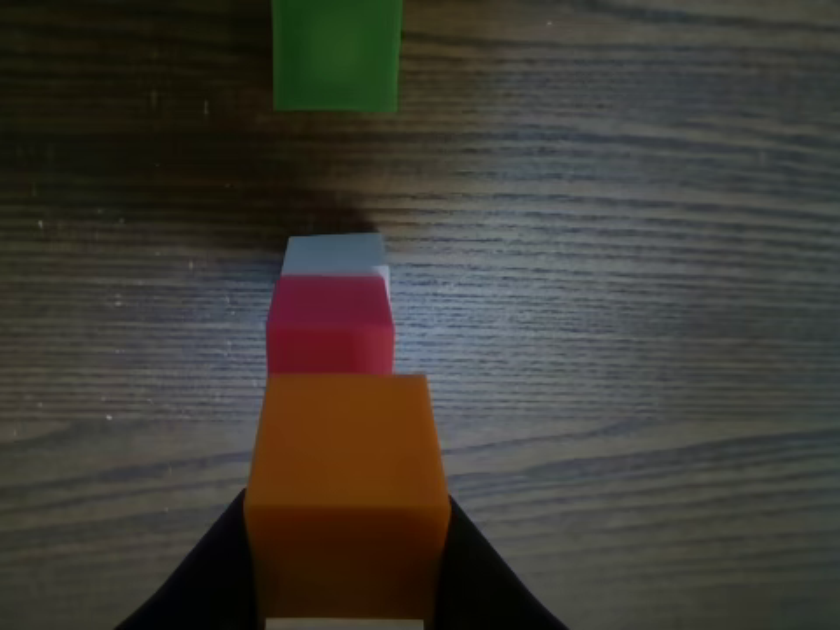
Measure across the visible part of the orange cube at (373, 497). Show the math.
Physical size ≈ 2.8 cm
Endpoints: (245, 497), (447, 497)
Apparent size = 447 − 245 = 202 px
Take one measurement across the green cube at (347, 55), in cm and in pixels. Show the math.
Physical size ≈ 2.5 cm
Endpoints: (273, 55), (398, 55)
Apparent size = 398 − 273 = 125 px
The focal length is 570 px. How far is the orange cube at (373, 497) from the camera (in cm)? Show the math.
Depth = focal length × physical size / apparent size = 570 × 2.8 / 202 = 7.9 cm
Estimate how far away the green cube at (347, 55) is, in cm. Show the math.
Depth = focal length × physical size / apparent size = 570 × 2.5 / 125 = 11.4 cm
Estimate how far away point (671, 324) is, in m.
0.17
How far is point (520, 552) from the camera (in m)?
0.21
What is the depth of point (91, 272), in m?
0.16
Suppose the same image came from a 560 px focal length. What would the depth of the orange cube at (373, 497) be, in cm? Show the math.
Depth = focal length × physical size / apparent size = 560 × 2.8 / 202 = 7.8 cm
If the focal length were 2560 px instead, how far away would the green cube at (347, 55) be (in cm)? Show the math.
Depth = focal length × physical size / apparent size = 2560 × 2.5 / 125 = 51.2 cm
